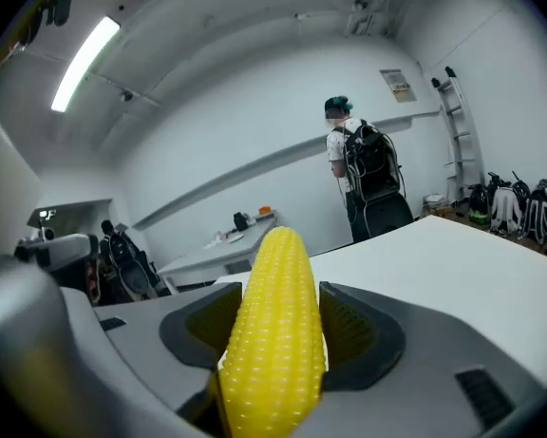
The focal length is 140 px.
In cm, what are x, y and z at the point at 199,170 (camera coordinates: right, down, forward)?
(-97.8, -63.0, 172.8)

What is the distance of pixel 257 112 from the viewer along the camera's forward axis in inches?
58.04

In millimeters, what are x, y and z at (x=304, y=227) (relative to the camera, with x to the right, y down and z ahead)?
(390, 110, 1789)

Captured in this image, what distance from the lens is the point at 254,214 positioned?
1.845 m

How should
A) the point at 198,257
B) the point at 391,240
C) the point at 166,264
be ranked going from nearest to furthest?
the point at 391,240, the point at 198,257, the point at 166,264

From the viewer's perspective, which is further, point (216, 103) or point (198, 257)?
point (216, 103)

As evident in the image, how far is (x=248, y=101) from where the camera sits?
145.3cm

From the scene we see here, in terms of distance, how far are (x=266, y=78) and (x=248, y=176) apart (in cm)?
131.3

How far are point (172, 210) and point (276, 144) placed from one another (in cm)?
183.9

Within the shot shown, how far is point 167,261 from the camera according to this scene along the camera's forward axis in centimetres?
227.5

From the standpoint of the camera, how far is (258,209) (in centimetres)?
182.1

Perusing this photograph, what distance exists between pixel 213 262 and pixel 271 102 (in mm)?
1812

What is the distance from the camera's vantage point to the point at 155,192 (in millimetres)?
1906

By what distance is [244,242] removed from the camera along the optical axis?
1055 millimetres

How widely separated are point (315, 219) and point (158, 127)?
9.037 ft

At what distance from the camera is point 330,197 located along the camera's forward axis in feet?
5.424

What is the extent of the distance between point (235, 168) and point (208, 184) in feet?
1.473

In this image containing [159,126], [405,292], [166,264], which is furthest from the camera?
[166,264]

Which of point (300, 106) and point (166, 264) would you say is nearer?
point (300, 106)

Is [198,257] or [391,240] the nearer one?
[391,240]

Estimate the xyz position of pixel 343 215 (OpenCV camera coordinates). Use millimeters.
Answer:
(867, -42, 1671)

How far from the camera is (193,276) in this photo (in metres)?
2.134

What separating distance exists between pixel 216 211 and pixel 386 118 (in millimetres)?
2541
